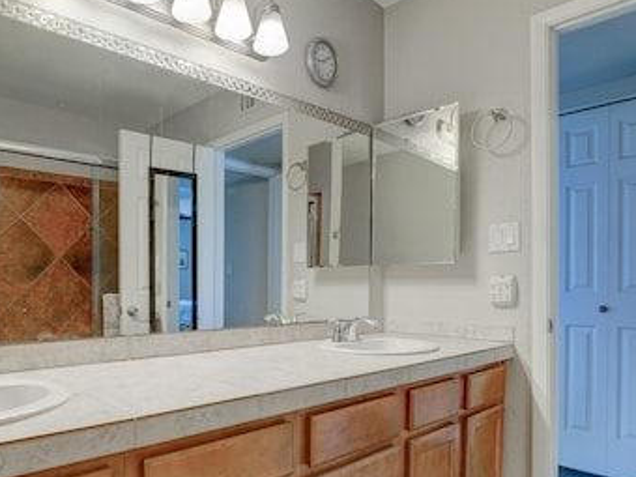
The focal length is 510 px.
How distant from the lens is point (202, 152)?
1.81 m

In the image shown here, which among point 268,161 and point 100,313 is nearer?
point 100,313

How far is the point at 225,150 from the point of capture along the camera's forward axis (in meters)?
1.91

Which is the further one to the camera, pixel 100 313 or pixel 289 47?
pixel 289 47

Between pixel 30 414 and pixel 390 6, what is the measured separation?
2.55m

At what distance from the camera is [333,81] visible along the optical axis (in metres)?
2.42

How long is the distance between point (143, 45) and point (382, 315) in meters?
1.61

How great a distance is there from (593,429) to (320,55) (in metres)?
2.52

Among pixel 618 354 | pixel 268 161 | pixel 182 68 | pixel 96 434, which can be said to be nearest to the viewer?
pixel 96 434

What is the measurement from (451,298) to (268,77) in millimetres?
1222

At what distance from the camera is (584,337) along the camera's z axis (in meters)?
3.16

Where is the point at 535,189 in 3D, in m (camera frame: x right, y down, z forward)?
(0.81, -0.17, 2.17)

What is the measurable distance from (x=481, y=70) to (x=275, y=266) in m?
1.21

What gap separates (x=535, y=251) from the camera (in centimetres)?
214

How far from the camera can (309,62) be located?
2.28 meters

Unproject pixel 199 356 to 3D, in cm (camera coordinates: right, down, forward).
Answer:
(-41, 40, 165)

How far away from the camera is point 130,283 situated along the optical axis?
1530mm

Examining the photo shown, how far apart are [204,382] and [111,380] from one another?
9.4 inches

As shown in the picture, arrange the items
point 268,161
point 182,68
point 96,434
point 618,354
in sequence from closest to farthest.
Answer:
1. point 96,434
2. point 182,68
3. point 268,161
4. point 618,354

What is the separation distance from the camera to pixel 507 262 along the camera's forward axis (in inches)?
87.5

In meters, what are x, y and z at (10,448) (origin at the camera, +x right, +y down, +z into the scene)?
(-0.46, 0.32, 0.68)

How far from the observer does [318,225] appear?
2.30 m

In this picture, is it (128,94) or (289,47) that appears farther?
(289,47)
